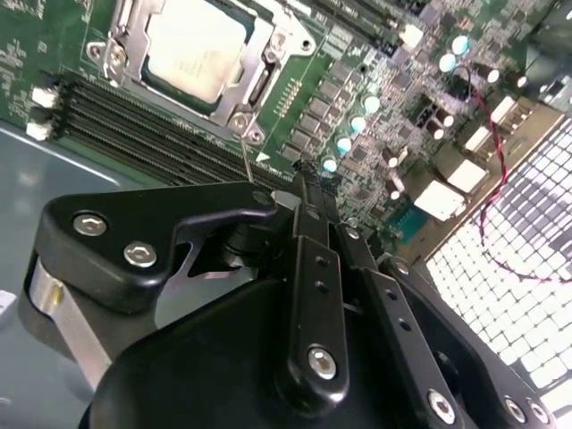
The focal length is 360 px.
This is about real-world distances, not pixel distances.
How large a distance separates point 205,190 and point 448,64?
0.472 feet

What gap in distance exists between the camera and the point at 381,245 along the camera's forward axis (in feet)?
0.730

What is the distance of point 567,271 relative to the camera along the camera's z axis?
0.130 m

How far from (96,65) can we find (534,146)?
0.737 ft

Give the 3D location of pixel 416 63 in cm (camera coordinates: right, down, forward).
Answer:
(6.9, -7.7, 18.3)

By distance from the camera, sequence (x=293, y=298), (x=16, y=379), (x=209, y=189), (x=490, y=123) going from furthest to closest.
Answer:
(x=16, y=379)
(x=490, y=123)
(x=209, y=189)
(x=293, y=298)

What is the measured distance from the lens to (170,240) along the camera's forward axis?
0.078m

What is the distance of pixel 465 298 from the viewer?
167 millimetres

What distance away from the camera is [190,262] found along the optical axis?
0.096m

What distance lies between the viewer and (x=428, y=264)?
202mm

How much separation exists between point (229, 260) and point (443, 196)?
13.3 centimetres

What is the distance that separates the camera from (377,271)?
108 mm

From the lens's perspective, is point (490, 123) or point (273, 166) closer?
point (490, 123)

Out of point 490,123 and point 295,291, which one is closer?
point 295,291

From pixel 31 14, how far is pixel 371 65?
0.567ft

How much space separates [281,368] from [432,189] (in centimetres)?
15.4

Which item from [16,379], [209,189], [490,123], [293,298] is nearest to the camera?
[293,298]

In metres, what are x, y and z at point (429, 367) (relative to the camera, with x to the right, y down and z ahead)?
(0.030, 0.032, 0.072)

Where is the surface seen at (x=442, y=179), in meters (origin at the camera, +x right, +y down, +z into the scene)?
(0.086, -0.018, 0.192)

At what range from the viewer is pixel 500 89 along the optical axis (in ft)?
0.595

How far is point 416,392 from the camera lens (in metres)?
0.064

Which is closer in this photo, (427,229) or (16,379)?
(427,229)
